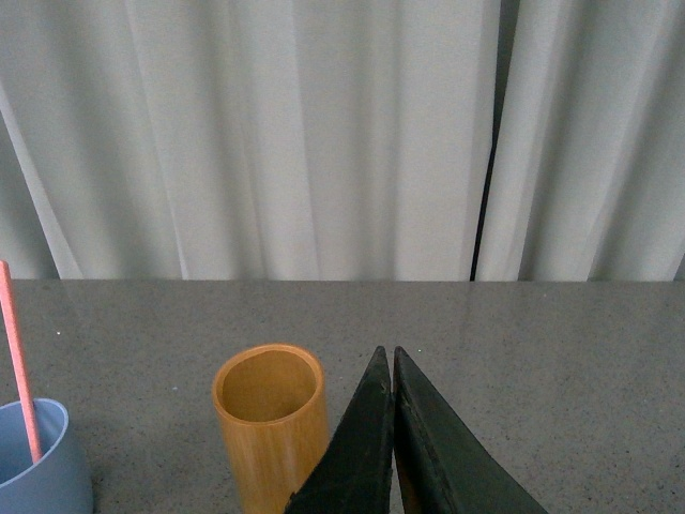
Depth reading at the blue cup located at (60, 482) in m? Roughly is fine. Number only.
0.29

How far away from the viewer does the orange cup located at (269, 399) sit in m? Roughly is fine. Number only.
0.35

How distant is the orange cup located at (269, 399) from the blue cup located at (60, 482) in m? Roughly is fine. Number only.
0.15

